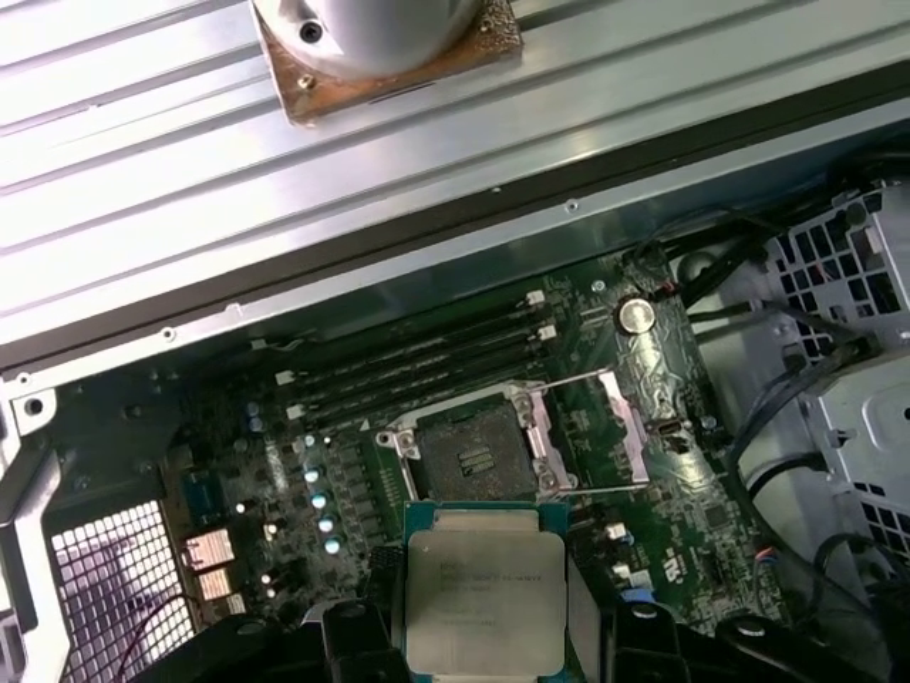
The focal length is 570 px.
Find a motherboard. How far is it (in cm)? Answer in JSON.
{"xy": [558, 384], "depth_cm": 32.6}
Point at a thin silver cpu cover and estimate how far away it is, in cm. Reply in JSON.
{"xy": [485, 589], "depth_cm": 15.0}
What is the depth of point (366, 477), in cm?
32.4
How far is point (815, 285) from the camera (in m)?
0.31
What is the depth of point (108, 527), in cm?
25.1
